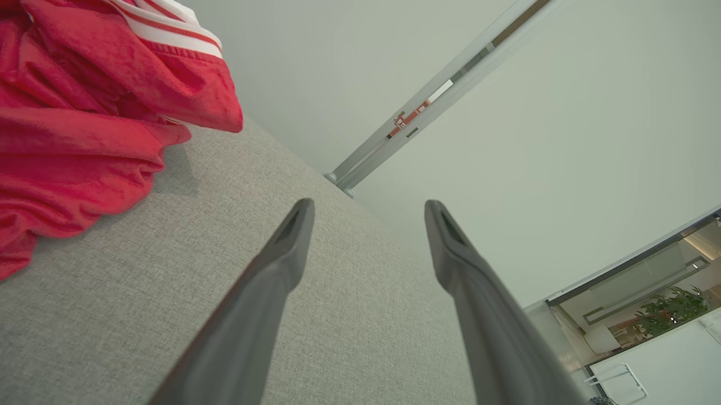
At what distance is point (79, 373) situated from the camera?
13.0 centimetres

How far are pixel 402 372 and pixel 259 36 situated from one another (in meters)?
0.674

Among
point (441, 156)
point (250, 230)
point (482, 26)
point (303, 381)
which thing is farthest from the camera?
point (441, 156)

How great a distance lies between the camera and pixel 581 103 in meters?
0.684

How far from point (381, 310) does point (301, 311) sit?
0.119 metres

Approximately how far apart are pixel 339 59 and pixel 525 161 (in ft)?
1.897

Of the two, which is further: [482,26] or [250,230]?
[482,26]

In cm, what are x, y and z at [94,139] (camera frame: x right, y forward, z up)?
(-14.9, 14.7, 3.0)

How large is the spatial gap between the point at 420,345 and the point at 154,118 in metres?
0.367

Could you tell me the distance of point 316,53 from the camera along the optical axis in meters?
0.618

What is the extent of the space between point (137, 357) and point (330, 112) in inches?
24.46

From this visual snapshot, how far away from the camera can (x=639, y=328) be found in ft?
9.519

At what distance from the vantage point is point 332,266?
315 mm

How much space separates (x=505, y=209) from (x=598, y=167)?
0.925 feet

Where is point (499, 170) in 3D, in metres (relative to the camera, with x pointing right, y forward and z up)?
(0.398, 0.786, 0.065)

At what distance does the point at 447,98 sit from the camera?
67.6cm

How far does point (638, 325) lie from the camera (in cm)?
291.5

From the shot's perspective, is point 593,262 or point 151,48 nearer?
point 151,48

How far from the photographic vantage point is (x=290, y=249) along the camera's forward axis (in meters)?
0.078

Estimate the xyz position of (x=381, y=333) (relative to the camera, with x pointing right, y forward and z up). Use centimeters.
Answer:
(2.3, 30.5, -15.8)

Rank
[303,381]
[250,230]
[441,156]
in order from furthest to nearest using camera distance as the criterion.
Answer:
[441,156] → [250,230] → [303,381]

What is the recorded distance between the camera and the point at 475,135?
0.728 metres

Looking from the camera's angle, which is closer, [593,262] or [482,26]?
[482,26]
